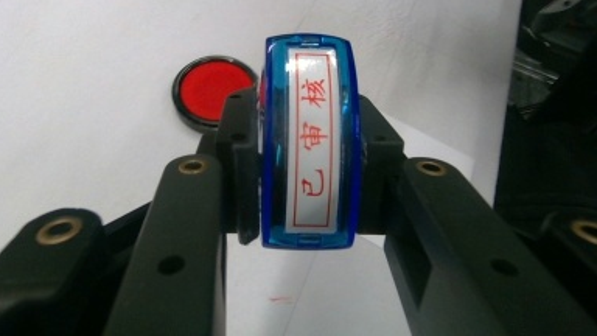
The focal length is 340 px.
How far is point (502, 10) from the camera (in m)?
0.359
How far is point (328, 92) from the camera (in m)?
0.087
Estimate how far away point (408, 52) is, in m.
0.316
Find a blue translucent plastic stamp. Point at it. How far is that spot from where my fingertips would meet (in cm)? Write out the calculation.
Where the fingertips would meet: at (285, 134), depth ≈ 10.8 cm
Blue translucent plastic stamp: at (308, 89), depth ≈ 8.7 cm
Ahead = object depth − fingertip depth = 8.7 − 10.8 = -2.1 cm
Right of the fingertips ≈ 0.5 cm
Down from the fingertips ≈ -1.1 cm
Distance = √(ahead² + right² + down²) = √((-2.1)² + 0.5² + (-1.1)²) = 2.4 cm
